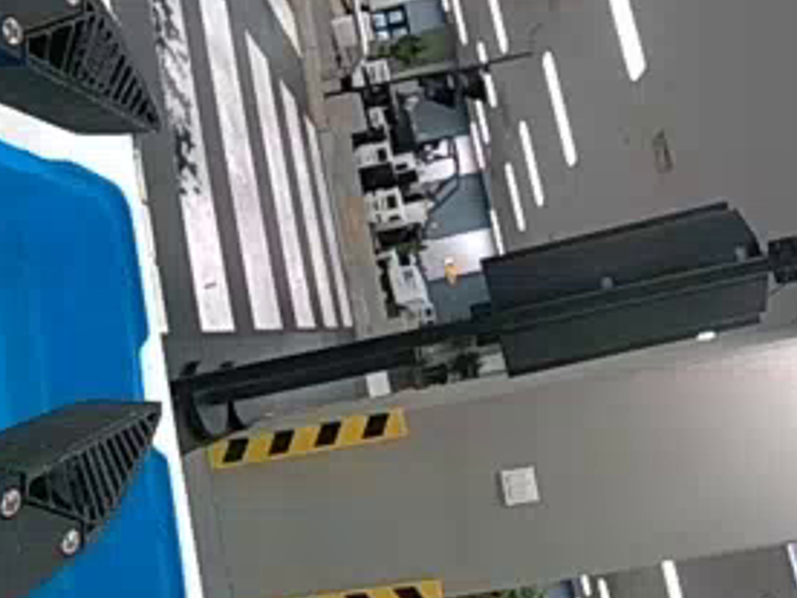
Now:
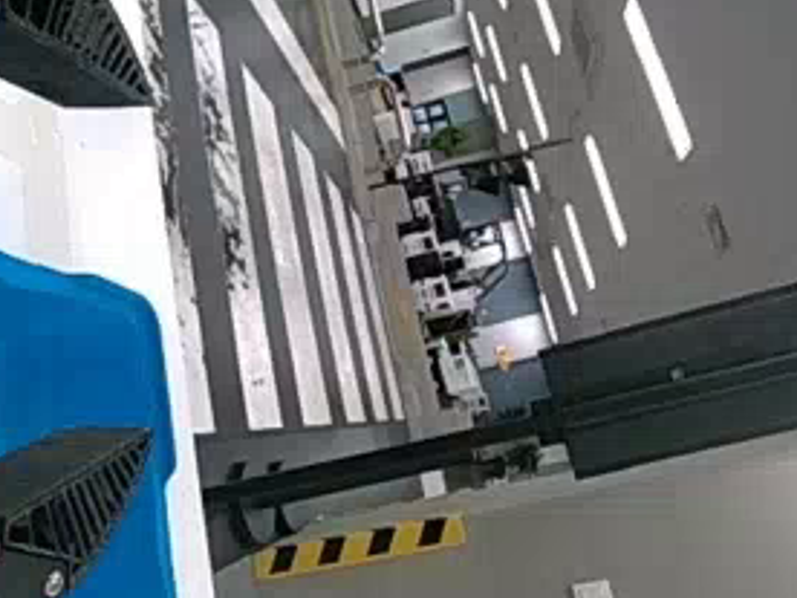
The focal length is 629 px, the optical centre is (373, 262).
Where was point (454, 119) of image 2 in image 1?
[414, 27]
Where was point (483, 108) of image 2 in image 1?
[444, 16]
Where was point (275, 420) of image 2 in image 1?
[227, 322]
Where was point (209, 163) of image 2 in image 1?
[159, 61]
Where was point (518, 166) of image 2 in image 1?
[475, 79]
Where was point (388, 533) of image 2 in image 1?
[334, 426]
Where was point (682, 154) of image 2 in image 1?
[636, 75]
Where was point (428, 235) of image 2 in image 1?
[383, 146]
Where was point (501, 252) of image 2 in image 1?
[454, 167]
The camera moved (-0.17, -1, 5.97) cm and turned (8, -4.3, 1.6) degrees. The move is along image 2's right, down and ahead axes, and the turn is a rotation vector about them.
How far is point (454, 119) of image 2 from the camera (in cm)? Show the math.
Match in image 1: (414, 27)
Lens distortion: small
Corrected for the turn = (414, 27) rotated by (-8, 4.3, -1.6) degrees = (454, 120)
Parallax in y = 120 - 119 = 1 px, too small to triangulate
Estimated depth ~ 798.8 cm
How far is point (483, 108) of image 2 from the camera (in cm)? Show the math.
Match in image 1: (444, 16)
Lens distortion: small
Corrected for the turn = (444, 16) rotated by (-8, 4.3, -1.6) degrees = (483, 108)
Parallax in x = 483 - 483 = 0 px, too small to triangulate
Estimated depth ~ 792.1 cm
